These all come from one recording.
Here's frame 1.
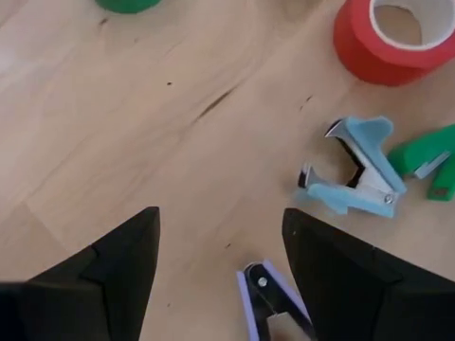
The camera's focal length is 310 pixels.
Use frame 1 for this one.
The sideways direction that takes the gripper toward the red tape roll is right.
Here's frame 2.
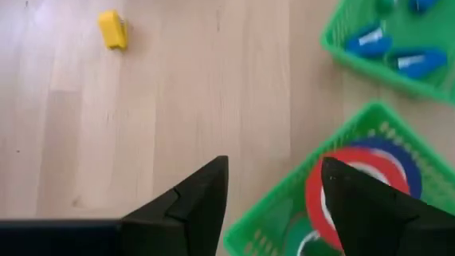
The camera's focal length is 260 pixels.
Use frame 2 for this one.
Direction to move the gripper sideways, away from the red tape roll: left.
